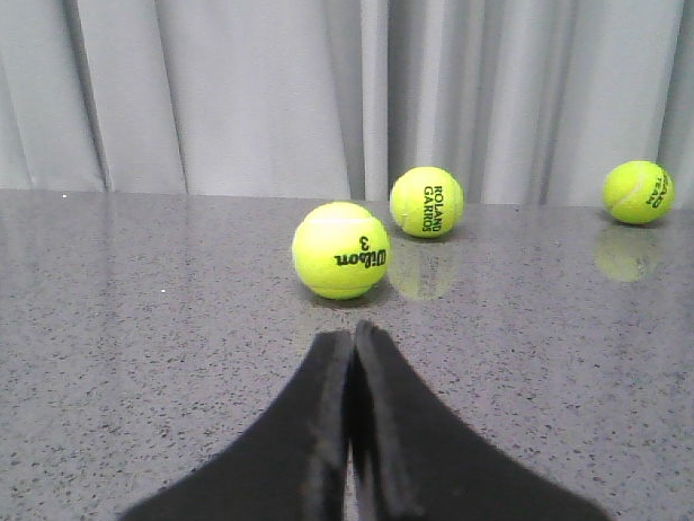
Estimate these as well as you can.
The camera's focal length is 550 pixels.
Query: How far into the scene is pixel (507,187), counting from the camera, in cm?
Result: 65.9 centimeters
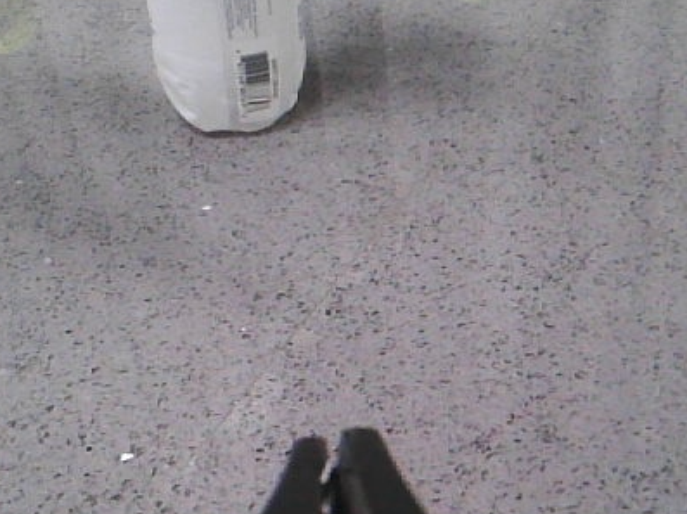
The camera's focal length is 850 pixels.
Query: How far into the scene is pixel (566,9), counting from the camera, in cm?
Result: 49.8 centimeters
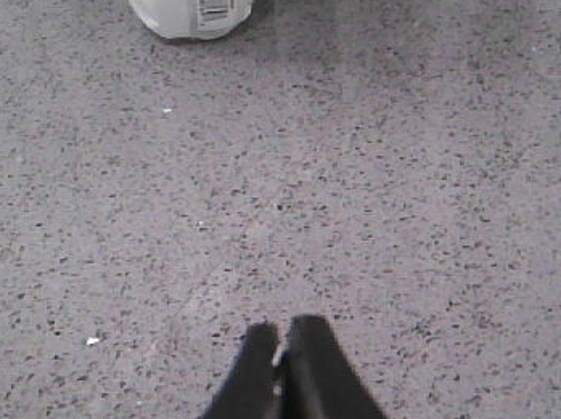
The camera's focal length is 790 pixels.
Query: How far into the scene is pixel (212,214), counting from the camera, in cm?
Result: 33.0 centimeters
